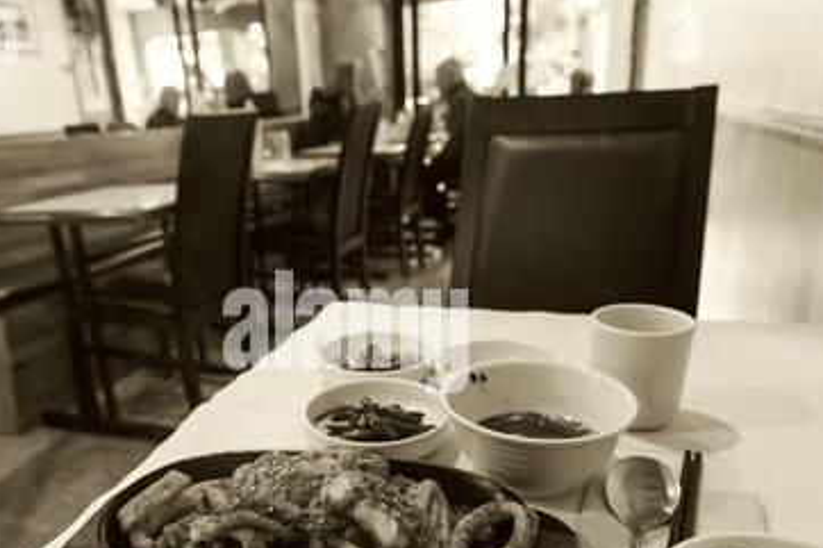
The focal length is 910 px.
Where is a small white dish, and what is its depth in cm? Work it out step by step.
Location: (544, 399)
Edges: (449, 410), (624, 430)
Size in pixels = sqrt((624 - 449)^2 + (430 - 410)^2) = 176 px
Physical size ≈ 11.0 cm
Distance from the camera = focal length * physical size / size in pixels = 910 * 11.0 / 176 = 56.9 cm
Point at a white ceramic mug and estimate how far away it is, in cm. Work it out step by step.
Location: (644, 358)
Edges: (624, 305), (671, 421)
Size in pixels = sqrt((671 - 624)^2 + (421 - 305)^2) = 125 px
Physical size ≈ 8.4 cm
Distance from the camera = focal length * physical size / size in pixels = 910 * 8.4 / 125 = 61.2 cm
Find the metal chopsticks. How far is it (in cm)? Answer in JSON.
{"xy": [680, 528], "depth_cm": 49.7}
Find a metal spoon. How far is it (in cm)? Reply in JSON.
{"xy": [639, 515], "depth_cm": 51.4}
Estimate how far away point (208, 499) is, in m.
0.471
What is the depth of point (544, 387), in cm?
61.0
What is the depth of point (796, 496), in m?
0.538
